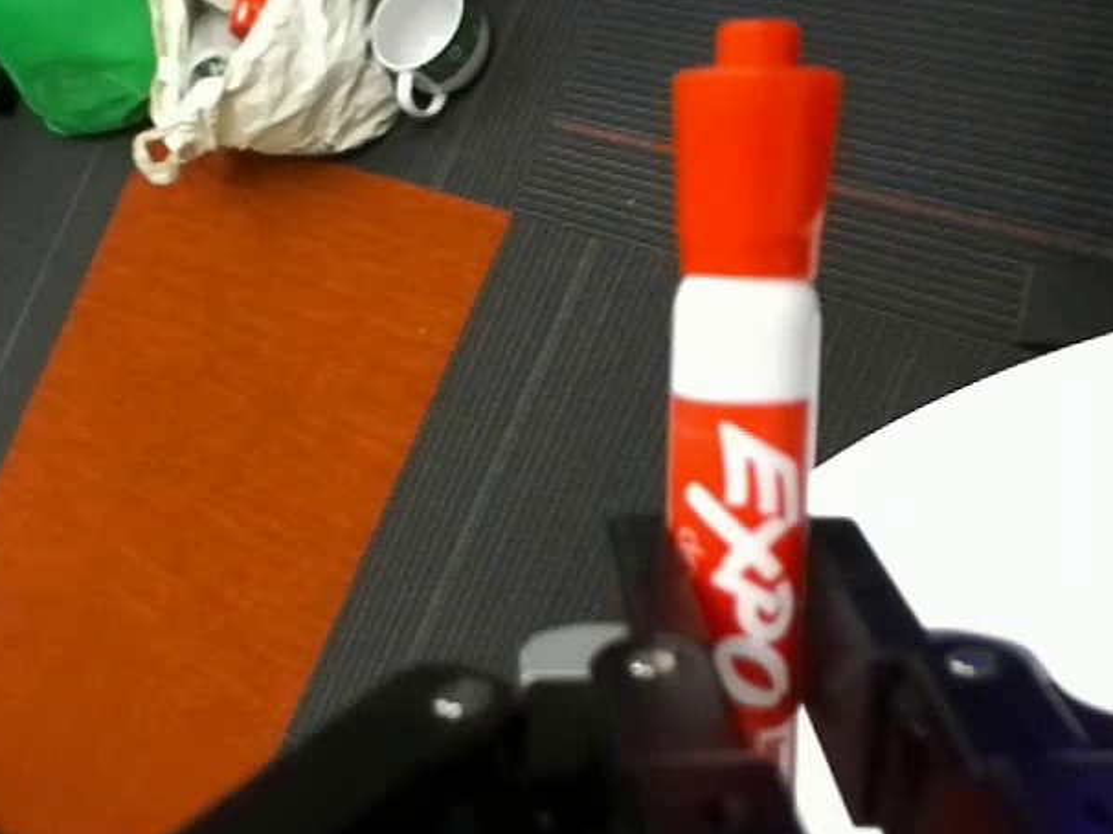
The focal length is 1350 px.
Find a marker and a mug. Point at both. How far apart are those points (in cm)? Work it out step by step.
Marker: pixel (755, 107), depth ≈ 13.8 cm
Mug: pixel (428, 28), depth ≈ 138.9 cm
Gap across the image ≈ 41.5 cm
Depth gap = 138.9 − 13.8 = 125.1 cm
Straight-line distance = √(gap across the image² + depth gap²) = √(41.5² + 125.1²) = 131.8 cm
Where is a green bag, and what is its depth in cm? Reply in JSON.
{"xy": [61, 24], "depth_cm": 152.4}
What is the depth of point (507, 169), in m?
1.39
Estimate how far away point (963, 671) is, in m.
0.13
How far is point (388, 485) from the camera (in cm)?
135.6
